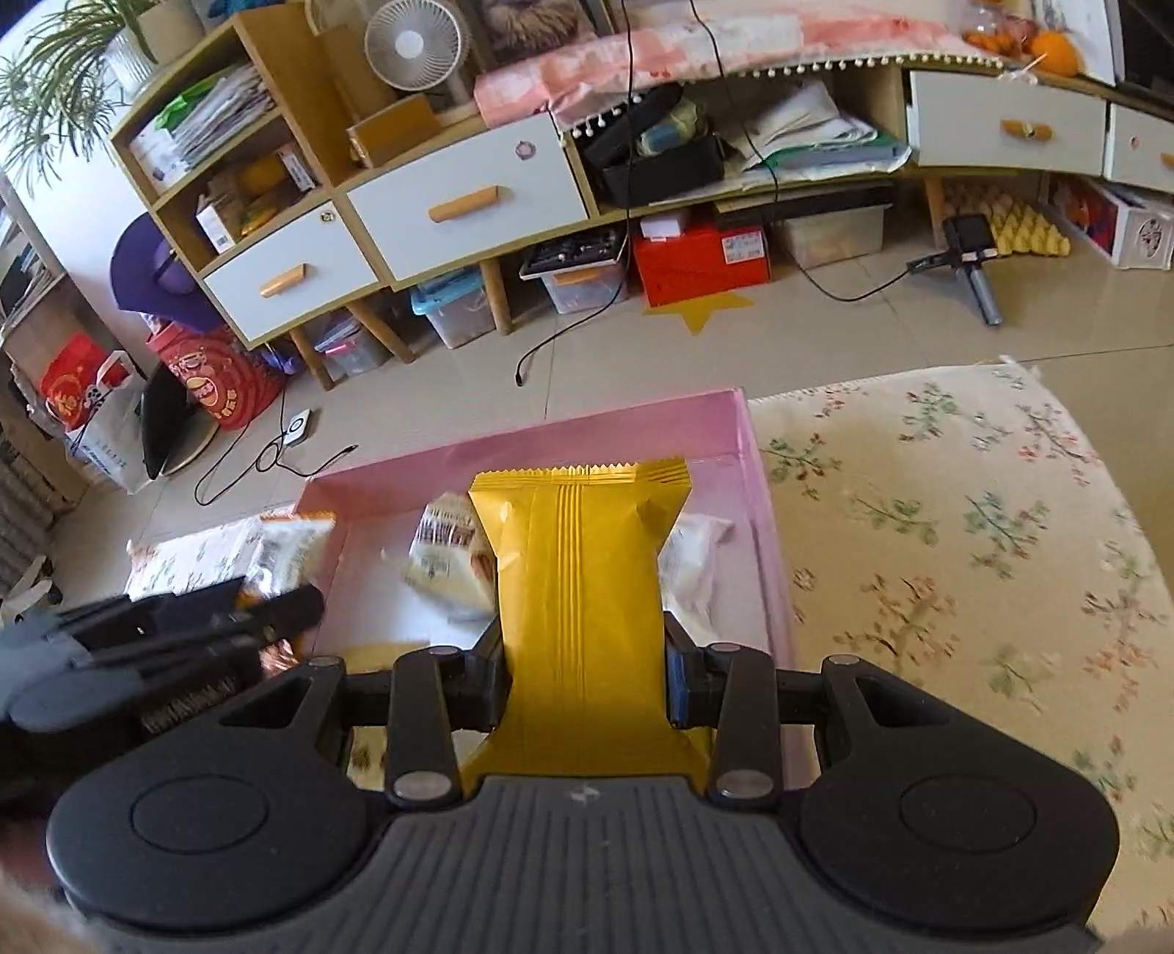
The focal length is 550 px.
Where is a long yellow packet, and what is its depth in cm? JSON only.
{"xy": [577, 538], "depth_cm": 12.4}
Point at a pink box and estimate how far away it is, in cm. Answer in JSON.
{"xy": [376, 501], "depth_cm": 30.6}
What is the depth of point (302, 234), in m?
0.789
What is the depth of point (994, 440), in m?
0.224
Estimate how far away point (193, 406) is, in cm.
137.2
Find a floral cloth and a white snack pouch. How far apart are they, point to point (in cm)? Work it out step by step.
Floral cloth: pixel (960, 538), depth ≈ 20.3 cm
White snack pouch: pixel (450, 568), depth ≈ 22.5 cm
Offset in the image plane ≈ 22.6 cm
Depth offset = 22.5 − 20.3 = 2.2 cm
Total distance = √(offset in the image plane² + depth offset²) = √(22.6² + 2.2²) = 22.7 cm
